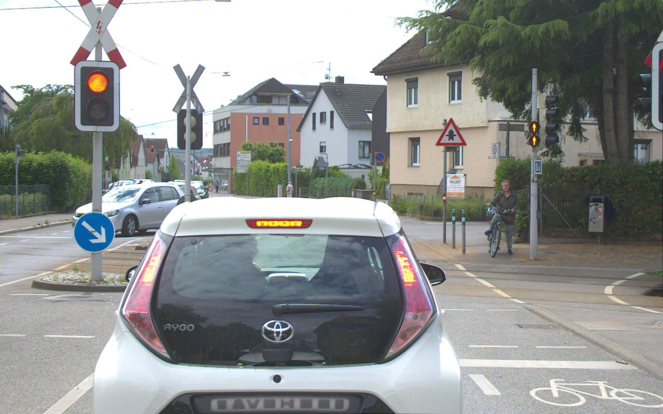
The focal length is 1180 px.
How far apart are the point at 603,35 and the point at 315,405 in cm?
2439

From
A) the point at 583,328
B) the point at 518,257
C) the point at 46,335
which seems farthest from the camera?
the point at 518,257

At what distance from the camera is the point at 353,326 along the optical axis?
498 centimetres

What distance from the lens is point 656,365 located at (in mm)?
10489

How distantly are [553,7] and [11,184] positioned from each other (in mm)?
34555

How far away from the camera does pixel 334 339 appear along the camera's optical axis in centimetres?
497

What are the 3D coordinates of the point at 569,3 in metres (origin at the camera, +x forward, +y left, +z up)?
(26.57, -5.40, 4.44)

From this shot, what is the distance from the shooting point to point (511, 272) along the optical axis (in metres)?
23.2

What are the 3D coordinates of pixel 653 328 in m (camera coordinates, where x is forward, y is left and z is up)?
(13.59, -3.73, -1.44)

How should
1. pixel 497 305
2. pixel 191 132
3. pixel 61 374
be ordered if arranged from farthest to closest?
pixel 191 132, pixel 497 305, pixel 61 374

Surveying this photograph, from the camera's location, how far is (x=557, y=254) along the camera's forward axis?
26.4m

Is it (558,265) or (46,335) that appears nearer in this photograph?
(46,335)

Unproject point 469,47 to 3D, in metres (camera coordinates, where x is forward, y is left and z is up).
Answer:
(26.66, -3.17, 3.47)

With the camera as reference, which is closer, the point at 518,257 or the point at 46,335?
the point at 46,335

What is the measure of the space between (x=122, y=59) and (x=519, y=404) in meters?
10.3

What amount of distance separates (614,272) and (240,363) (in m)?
18.9

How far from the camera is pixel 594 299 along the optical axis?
18366 mm

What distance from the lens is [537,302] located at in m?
17.8

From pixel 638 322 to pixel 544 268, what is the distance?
9318 millimetres

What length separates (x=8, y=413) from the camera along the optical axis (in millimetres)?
7881

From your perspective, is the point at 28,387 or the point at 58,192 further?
the point at 58,192

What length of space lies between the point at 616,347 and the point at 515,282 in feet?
29.5

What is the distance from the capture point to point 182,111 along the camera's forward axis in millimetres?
29723
